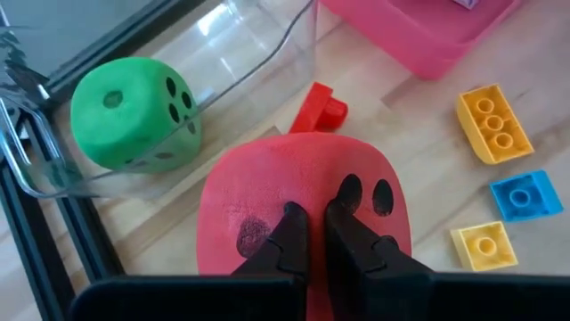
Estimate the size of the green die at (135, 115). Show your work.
True size ≈ 9.2 cm
Opposite edges: (135, 57), (135, 170)
Apparent size = 170 - 57 = 113 px
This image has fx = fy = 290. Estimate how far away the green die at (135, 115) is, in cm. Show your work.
Depth = focal length * true size / apparent size = 290 * 9.2 / 113 = 23.6 cm
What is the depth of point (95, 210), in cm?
29.7
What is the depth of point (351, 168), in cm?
11.4
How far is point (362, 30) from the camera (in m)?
0.291
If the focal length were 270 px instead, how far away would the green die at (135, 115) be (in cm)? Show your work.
Depth = focal length * true size / apparent size = 270 * 9.2 / 113 = 22.0 cm
